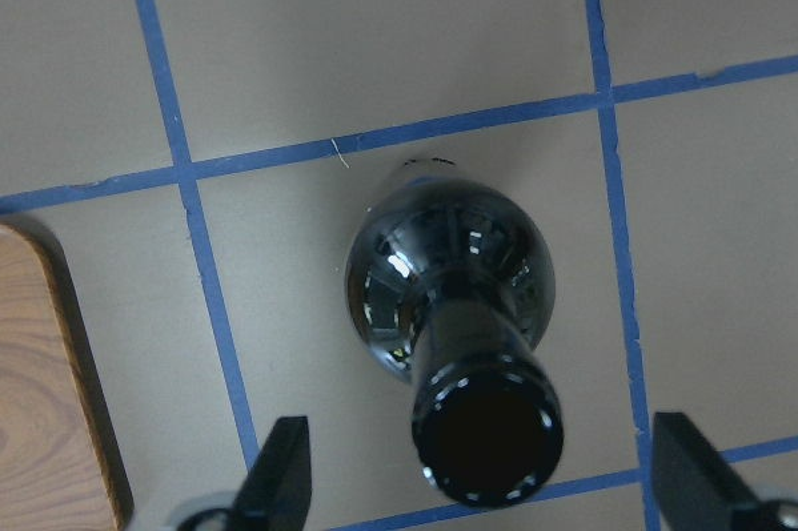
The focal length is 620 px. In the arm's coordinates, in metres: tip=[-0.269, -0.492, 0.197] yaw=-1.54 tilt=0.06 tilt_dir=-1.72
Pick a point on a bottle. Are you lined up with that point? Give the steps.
Bottle: pixel (448, 268)
Where the gripper would land: (432, 267)
Error right in the image ~ -0.004 m
Error up in the image ~ 0.038 m
Image right, in the arm's axes = (cos(yaw), sin(yaw)) = (cos(-1.54), sin(-1.54)) = (0.031, -1.000)
Image up, in the arm's axes = (-sin(yaw), cos(yaw)) = (1.000, 0.031)
Move = error right * image right + error up * image up = -0.004 * (0.031, -1.000) + 0.038 * (1.000, 0.031) = (0.038, 0.005) m
Goal = tip + move = (-0.269, -0.492) + (0.038, 0.005) = (-0.231, -0.487) m
Distance to move = sqrt(0.038**2 + 0.005**2) = 0.038 m
Lined up (within 0.02 m)? 0.038 >= 0.02, so no
